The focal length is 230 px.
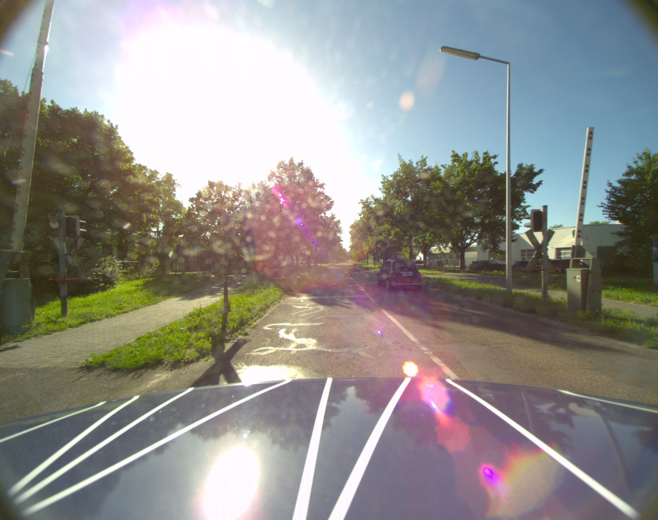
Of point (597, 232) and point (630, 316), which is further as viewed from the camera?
point (597, 232)

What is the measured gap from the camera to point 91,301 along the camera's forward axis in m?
9.46

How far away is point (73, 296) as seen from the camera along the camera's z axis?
33.4 ft

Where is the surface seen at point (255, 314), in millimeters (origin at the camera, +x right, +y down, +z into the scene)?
(-2067, 1437, 6334)

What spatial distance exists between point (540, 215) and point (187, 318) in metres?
10.1

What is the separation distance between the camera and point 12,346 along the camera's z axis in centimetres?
468

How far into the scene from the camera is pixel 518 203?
22.6 meters

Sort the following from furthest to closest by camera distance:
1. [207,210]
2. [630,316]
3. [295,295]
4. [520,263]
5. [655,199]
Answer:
[207,210]
[520,263]
[655,199]
[295,295]
[630,316]

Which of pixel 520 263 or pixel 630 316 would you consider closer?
pixel 630 316

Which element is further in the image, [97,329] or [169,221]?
[169,221]

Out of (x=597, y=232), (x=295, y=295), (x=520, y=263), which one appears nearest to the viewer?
(x=295, y=295)

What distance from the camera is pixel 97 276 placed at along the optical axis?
36.4ft

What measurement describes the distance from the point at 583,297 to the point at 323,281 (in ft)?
46.7

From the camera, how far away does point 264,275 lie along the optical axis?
24.6 metres

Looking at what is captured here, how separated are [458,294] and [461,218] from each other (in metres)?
15.6

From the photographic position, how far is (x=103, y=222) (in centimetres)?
1638

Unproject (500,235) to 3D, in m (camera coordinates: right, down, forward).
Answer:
(17.92, -2.88, 24.37)

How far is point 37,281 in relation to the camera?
9434 mm

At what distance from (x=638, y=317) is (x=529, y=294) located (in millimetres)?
3657

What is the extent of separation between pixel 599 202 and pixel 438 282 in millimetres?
16930

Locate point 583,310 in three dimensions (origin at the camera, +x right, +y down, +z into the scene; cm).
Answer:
(576, 110, 526)

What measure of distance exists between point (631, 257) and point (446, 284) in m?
14.3

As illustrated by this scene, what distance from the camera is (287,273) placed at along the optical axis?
26.4m
